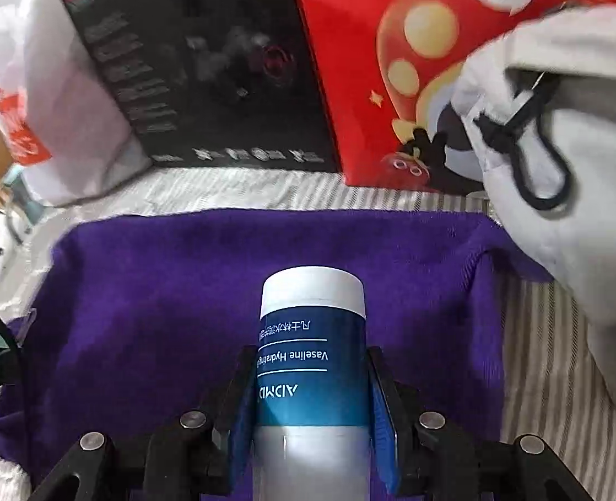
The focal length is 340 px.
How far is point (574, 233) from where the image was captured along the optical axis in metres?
0.086

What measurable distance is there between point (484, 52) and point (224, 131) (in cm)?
21.3

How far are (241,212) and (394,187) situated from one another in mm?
105

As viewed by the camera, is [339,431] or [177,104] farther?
[177,104]

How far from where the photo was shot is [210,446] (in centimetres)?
6.7

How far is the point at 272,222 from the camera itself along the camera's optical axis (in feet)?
0.654

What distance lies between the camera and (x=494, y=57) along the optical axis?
9.4 cm

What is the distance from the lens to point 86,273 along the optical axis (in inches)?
9.89

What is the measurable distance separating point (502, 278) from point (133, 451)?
7.70 inches

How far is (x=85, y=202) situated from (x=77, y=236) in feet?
0.430

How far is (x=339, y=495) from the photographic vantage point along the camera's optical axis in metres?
0.071

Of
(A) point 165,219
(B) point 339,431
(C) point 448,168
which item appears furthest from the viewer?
(A) point 165,219

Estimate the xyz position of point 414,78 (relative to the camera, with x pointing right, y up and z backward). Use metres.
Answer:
(0.054, 0.090, -0.153)

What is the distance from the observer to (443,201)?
0.214 meters

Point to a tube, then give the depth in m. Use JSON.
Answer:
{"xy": [312, 390], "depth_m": 0.085}

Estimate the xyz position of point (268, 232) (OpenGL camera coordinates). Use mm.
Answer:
(-24, 11, -203)

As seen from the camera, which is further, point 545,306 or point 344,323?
point 545,306

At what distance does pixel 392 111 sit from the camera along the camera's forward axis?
178mm
